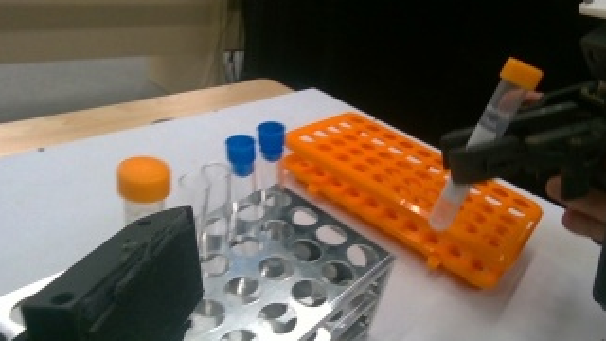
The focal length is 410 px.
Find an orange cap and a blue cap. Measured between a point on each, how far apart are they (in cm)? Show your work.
Orange cap: at (142, 171), depth ≈ 17.1 cm
Blue cap: at (241, 152), depth ≈ 21.9 cm
Offset in the image plane ≈ 3.2 cm
Depth offset = 21.9 - 17.1 = 4.8 cm
Straight-line distance = sqrt(offset in the image plane^2 + depth offset^2) = sqrt(3.2^2 + 4.8^2) = 5.8 cm
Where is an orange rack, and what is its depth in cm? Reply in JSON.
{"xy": [364, 165], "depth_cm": 39.1}
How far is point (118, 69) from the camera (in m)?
2.122
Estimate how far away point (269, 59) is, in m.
1.460
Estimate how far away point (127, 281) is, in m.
0.066
